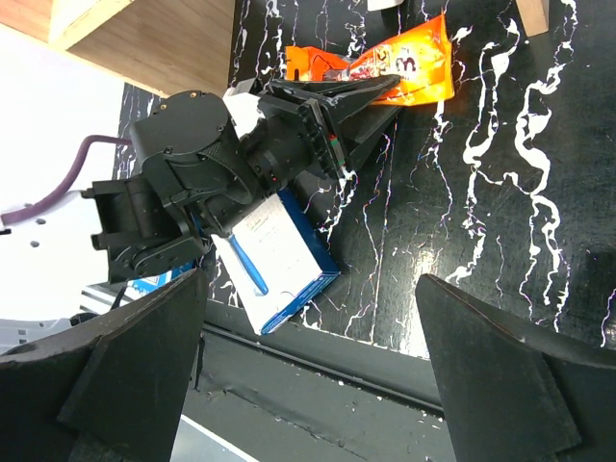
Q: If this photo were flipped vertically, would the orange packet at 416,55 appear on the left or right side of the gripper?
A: right
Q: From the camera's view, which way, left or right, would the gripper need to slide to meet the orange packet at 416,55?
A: right
